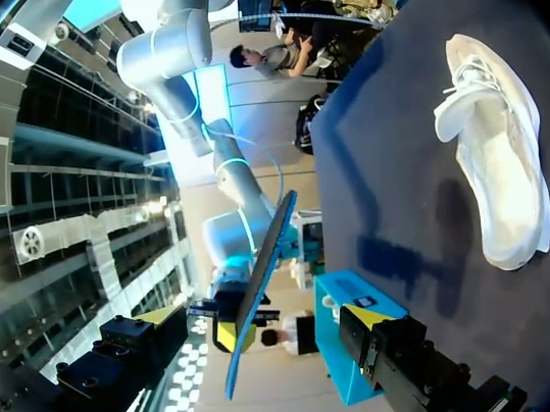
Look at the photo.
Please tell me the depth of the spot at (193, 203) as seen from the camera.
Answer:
~2.33 m
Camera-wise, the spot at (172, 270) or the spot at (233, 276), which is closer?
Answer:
the spot at (233, 276)
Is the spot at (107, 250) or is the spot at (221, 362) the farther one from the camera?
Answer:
the spot at (107, 250)
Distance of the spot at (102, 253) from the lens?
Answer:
~3.74 m
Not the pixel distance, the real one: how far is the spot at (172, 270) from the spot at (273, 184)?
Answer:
~6.22 m
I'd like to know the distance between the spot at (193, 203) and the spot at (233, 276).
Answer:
~2.14 m
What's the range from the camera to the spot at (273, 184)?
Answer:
~2.35 m
